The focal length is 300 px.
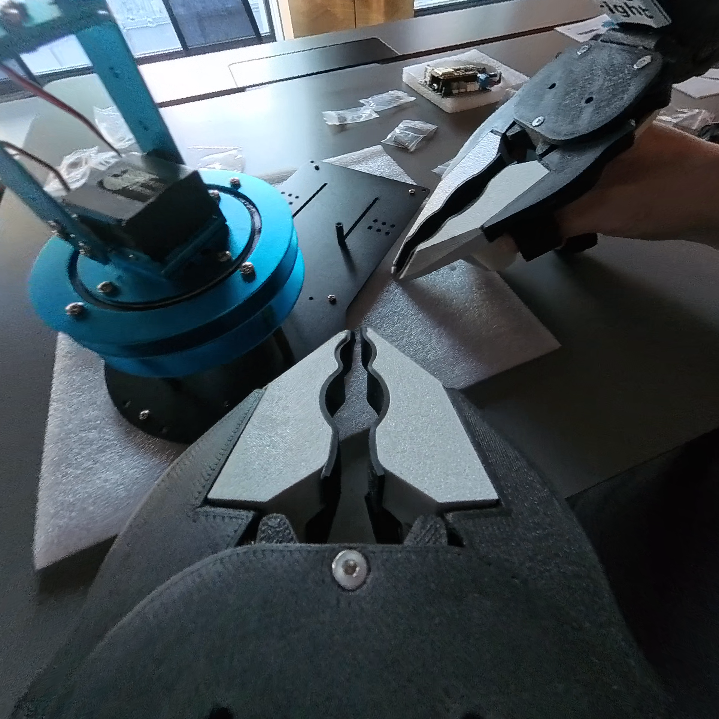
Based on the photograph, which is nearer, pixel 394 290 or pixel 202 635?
pixel 202 635

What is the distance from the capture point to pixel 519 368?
0.193 meters

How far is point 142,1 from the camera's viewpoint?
2198 mm

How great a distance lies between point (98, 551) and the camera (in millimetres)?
150

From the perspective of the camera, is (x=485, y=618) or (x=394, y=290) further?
(x=394, y=290)

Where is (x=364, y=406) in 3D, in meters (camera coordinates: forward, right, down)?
(0.180, 0.003, 0.028)

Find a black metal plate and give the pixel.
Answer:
[350,218]

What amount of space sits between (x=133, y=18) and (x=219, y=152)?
3372mm

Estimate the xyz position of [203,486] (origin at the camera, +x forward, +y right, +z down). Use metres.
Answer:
(0.068, -0.035, 0.028)

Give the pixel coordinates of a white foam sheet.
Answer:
(447,311)

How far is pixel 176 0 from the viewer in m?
1.543

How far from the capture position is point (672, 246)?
241 mm

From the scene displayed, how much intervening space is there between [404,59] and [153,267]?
22.53 inches

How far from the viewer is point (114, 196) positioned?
0.118 metres

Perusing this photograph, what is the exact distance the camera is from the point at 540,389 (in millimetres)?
185

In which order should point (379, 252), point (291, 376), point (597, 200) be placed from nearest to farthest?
point (291, 376)
point (597, 200)
point (379, 252)

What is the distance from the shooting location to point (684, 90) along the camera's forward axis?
14.58 inches

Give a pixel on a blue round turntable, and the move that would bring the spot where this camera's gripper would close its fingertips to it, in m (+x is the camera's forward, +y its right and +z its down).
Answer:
(268, 272), offset (-0.022, -0.039, -0.023)

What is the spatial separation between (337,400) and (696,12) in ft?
0.727

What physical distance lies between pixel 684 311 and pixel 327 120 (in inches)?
15.65
